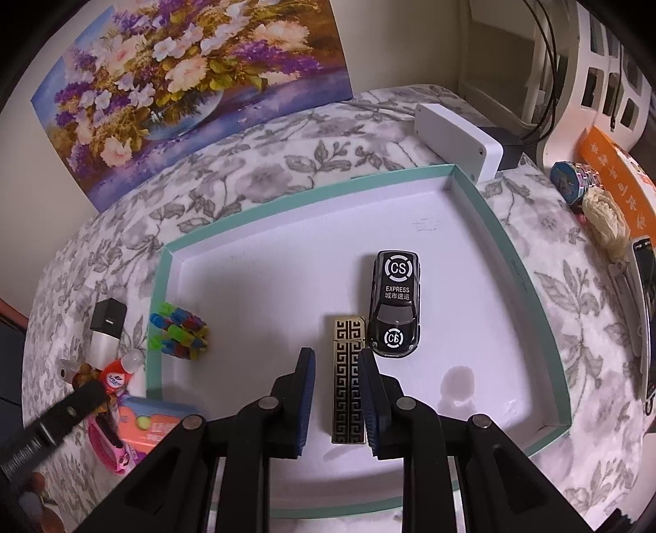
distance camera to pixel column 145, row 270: 9.5 inches.
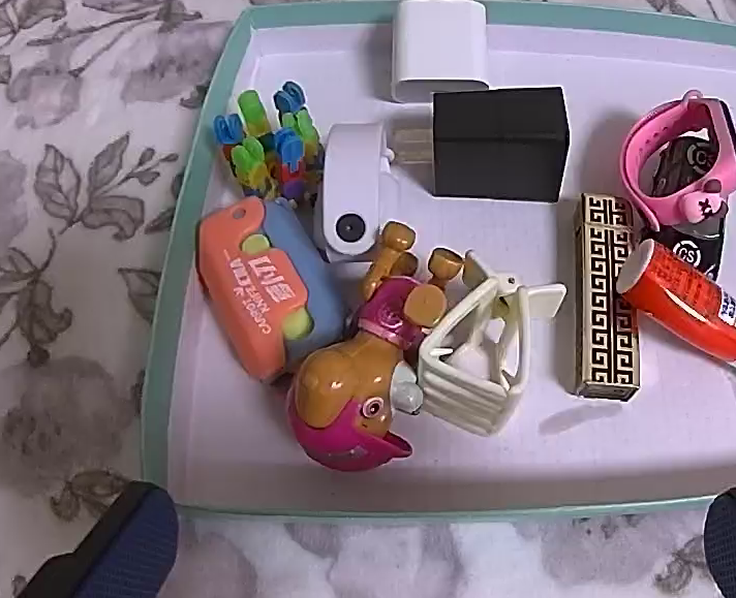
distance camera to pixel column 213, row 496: 8.1 inches.
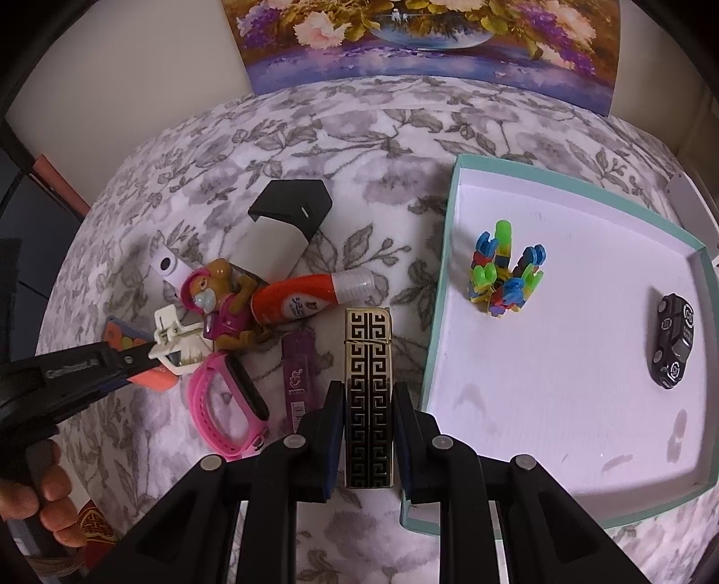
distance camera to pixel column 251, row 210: 7.4 inches.
